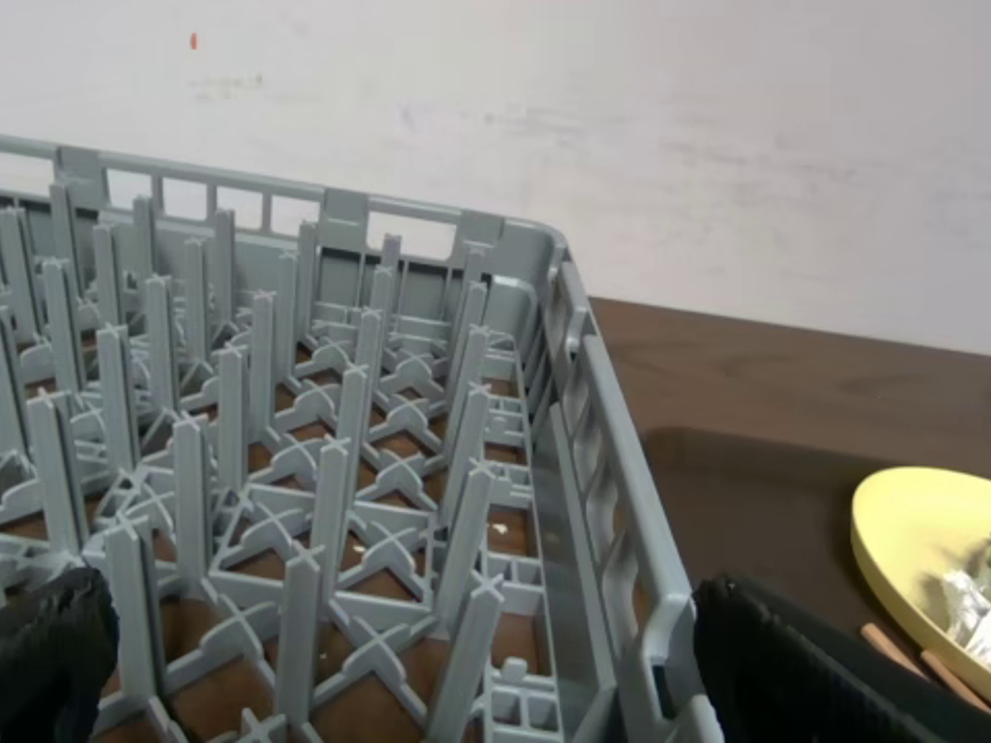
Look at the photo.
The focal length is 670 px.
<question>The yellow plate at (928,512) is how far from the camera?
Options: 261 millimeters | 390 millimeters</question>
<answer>390 millimeters</answer>
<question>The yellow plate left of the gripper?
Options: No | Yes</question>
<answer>No</answer>
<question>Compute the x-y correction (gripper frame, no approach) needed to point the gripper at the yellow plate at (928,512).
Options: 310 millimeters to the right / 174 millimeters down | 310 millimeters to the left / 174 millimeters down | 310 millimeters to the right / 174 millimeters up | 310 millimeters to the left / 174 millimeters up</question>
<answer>310 millimeters to the right / 174 millimeters down</answer>
